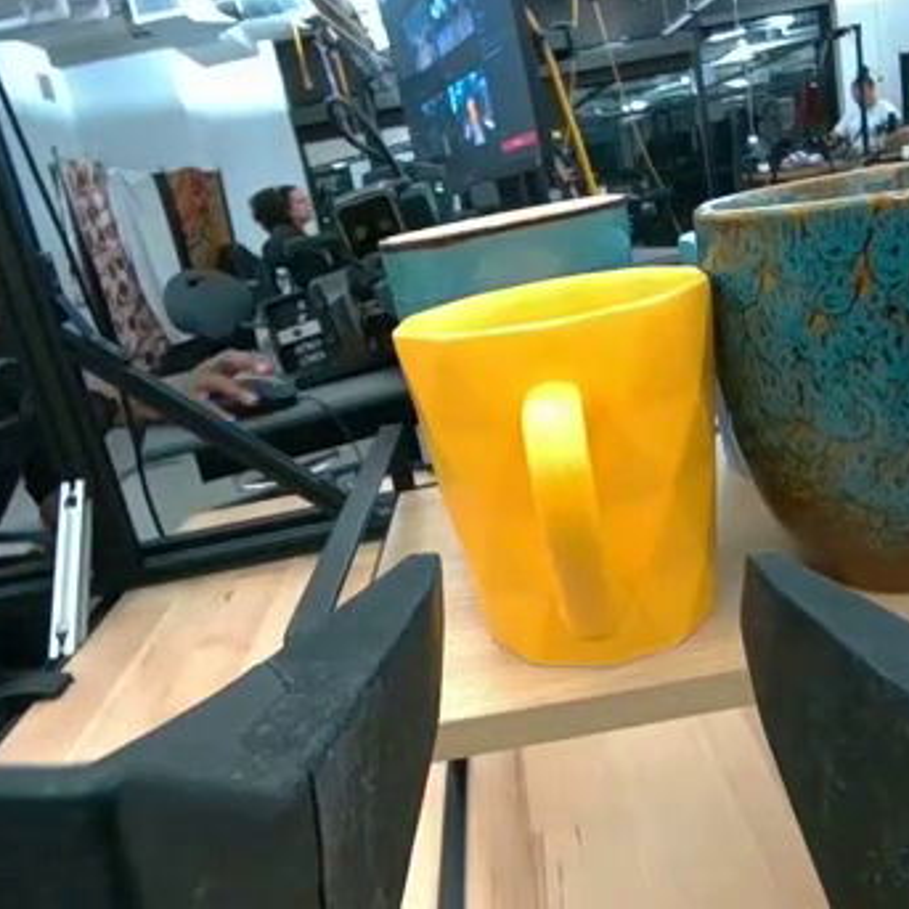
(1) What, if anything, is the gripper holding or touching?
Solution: The gripper does not appear to be holding anything.
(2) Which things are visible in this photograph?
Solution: The photograph shows several cups on a wooden shelf, two black gripper fingers, a hand on a computer mouse, a screen, and people in the background.
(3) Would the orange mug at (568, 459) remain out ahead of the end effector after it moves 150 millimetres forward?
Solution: no
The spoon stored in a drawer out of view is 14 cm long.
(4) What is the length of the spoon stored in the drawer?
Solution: 14 cm
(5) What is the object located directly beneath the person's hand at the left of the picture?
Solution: A computer mouse
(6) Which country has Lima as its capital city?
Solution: Peru
